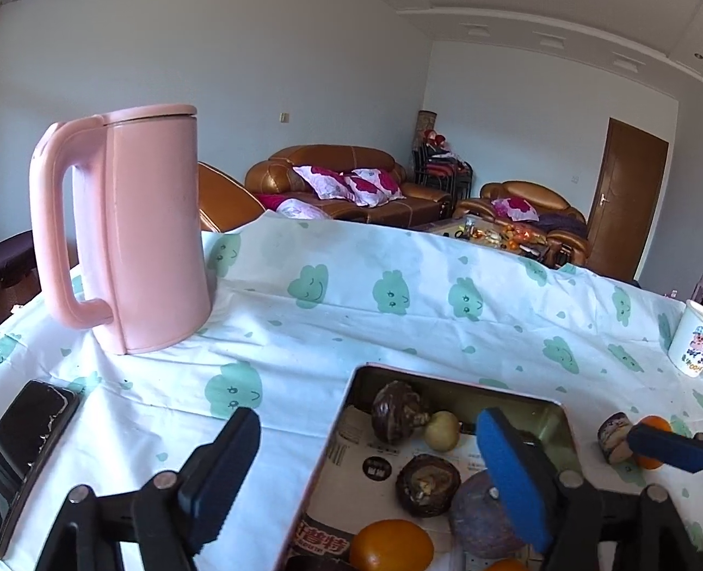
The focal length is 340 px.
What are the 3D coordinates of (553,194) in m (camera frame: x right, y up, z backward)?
(2.374, 1.155, -3.358)

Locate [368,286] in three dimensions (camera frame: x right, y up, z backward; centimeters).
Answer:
(2.0, -0.2, -38.6)

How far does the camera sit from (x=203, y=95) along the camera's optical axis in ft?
6.481

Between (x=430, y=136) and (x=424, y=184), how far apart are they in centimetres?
70.0

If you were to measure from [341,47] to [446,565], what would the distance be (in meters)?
3.723

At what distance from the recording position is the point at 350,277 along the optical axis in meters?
0.387

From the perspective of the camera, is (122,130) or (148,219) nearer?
(122,130)

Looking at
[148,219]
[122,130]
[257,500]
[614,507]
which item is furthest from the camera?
[148,219]

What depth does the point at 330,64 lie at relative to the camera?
276.7cm

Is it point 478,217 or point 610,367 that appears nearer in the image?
point 610,367

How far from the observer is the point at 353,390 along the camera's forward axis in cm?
20.0

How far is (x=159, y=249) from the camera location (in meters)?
0.253

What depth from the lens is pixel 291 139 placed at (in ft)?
9.157

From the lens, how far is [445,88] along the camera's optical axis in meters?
4.049

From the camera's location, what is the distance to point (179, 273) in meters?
0.276

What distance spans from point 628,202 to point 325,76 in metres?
3.820

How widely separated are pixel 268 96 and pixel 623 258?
4.401 meters

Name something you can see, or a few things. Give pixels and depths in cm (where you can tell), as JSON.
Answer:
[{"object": "mug", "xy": [698, 339]}, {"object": "small tan fruit", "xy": [442, 431], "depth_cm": 18.9}, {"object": "phone", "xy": [12, 464]}, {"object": "pink-rimmed metal tray", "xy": [456, 388], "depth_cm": 20.2}, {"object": "pink kettle", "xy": [142, 230], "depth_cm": 23.5}, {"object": "dark mangosteen", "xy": [396, 420], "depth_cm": 18.9}]
